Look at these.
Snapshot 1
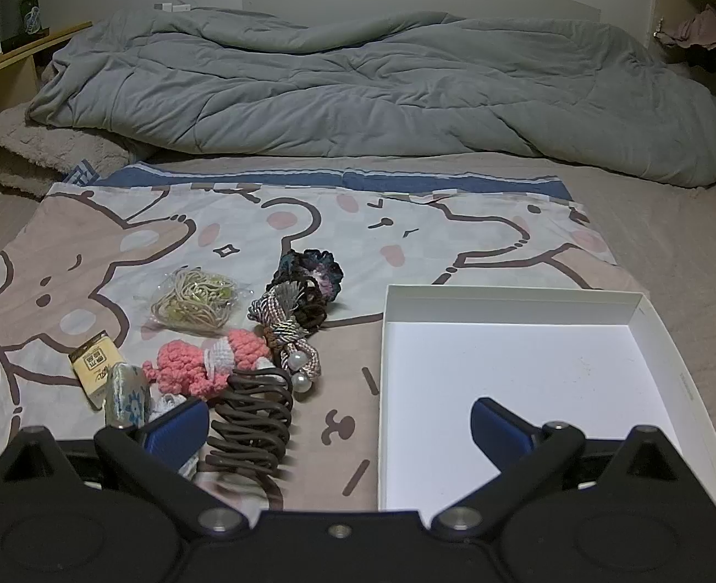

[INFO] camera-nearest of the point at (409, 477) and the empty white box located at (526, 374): the point at (409, 477)
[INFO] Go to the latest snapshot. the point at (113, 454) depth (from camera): 2.6 in
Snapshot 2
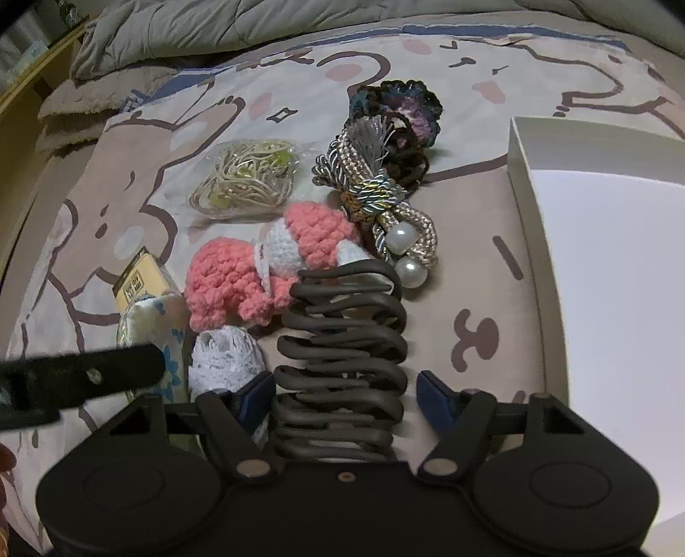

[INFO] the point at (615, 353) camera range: 5.4 in
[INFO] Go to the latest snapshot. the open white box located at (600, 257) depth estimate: 6.4 in
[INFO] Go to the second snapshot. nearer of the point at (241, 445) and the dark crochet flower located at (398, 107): the point at (241, 445)
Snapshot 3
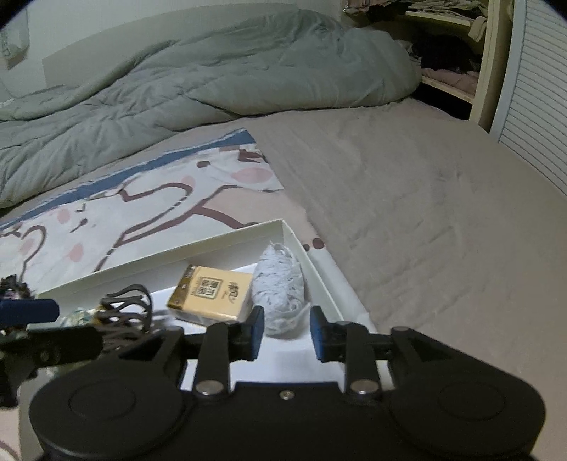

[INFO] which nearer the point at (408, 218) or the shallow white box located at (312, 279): the shallow white box located at (312, 279)
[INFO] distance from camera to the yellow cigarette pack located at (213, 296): 9.0 in
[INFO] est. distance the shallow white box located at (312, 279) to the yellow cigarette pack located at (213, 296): 3.6 in
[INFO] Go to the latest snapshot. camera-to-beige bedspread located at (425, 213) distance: 14.5 in
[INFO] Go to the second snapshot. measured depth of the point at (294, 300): 6.8 in
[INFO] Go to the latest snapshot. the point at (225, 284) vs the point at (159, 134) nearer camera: the point at (225, 284)
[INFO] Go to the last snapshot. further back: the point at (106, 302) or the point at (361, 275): the point at (361, 275)
